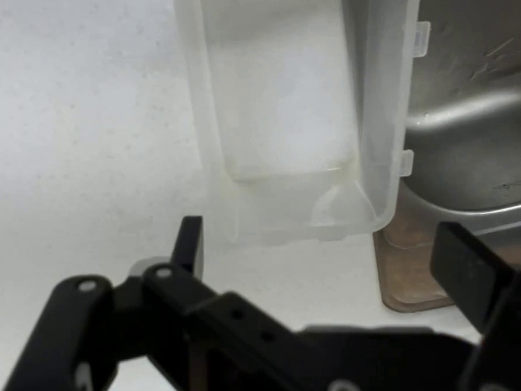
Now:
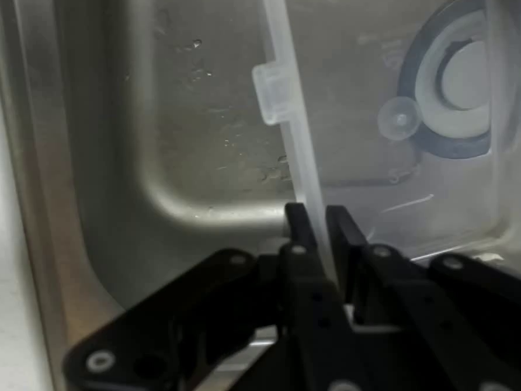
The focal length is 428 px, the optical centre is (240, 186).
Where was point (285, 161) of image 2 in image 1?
[491, 54]
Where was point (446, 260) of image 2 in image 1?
on the gripper
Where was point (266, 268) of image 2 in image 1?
on the gripper
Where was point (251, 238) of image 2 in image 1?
[467, 131]
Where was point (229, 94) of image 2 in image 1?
[435, 8]
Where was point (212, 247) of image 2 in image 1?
[436, 145]
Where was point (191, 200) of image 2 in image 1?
[409, 111]
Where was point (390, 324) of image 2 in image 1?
on the gripper
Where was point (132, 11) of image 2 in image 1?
out of view
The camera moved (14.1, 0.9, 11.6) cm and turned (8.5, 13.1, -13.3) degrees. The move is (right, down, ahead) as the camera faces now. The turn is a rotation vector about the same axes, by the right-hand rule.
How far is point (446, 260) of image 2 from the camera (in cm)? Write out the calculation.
Same point in image 1: it moves with the camera, so can't triangulate
Depth by eye ≈ 12.1 cm
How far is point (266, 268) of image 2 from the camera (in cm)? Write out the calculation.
Same point in image 1: it moves with the camera, so can't triangulate
Depth by eye ≈ 12.7 cm
